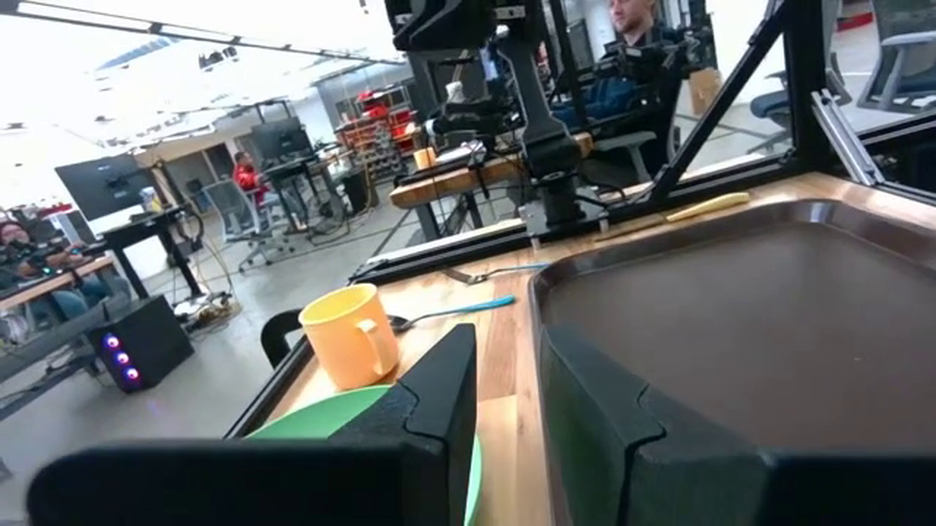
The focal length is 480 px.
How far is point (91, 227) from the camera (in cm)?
354.6
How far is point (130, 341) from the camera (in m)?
3.070
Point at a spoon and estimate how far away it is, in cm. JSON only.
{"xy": [505, 300], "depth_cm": 59.3}
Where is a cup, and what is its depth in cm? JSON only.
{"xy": [345, 323], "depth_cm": 47.8}
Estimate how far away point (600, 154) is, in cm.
188.3
